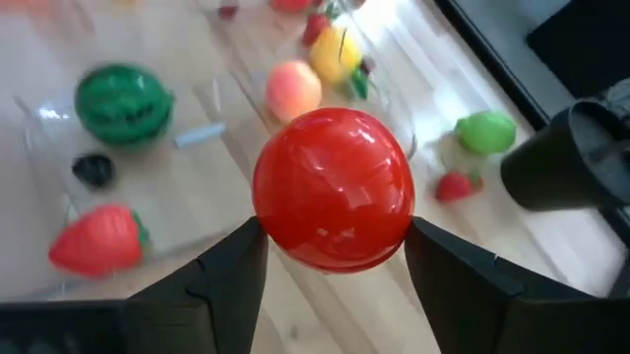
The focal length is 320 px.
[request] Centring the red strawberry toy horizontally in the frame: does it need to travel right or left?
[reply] right
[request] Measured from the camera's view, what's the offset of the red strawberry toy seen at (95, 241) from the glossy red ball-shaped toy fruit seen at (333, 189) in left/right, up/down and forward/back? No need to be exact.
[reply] left by 5 in, down by 1 in, forward by 4 in
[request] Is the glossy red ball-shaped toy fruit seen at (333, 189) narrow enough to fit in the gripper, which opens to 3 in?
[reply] yep
